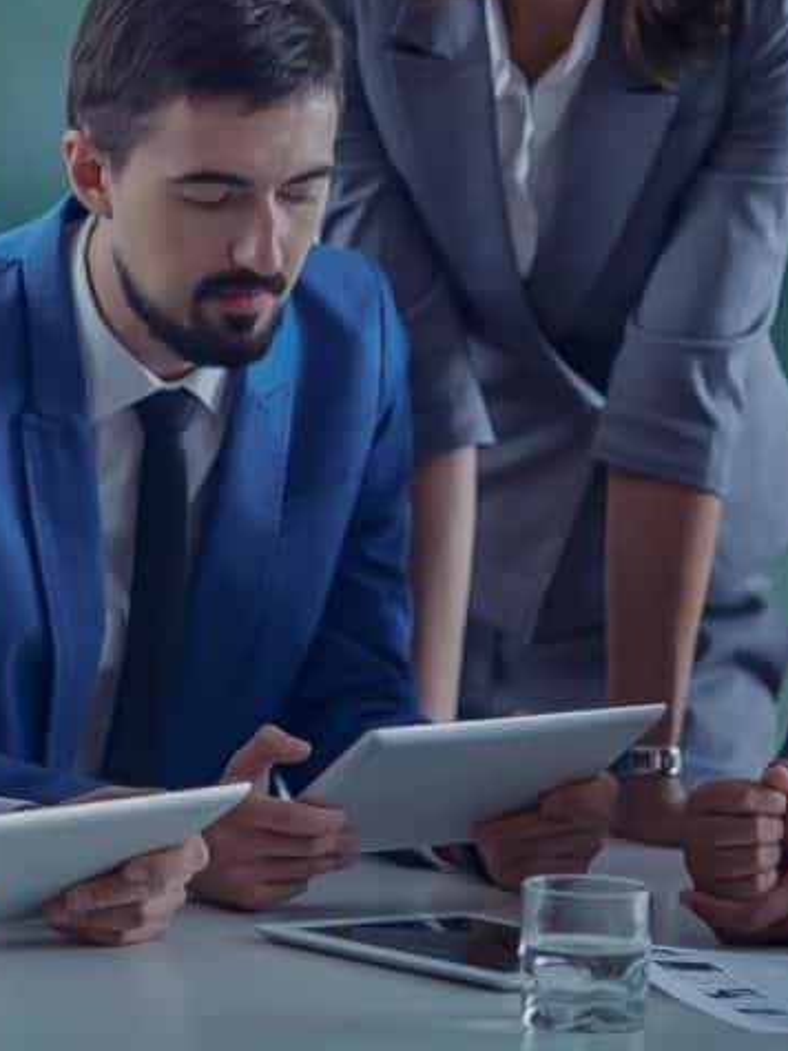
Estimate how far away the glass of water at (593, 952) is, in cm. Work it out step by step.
Endpoints: (584, 873), (584, 1032)
True size ≈ 8.4 cm
Size in the image = 1032 - 873 = 159 px
Focal length ≈ 4950 px
Depth = focal length * true size / size in the image = 4950 * 8.4 / 159 = 261.5 cm
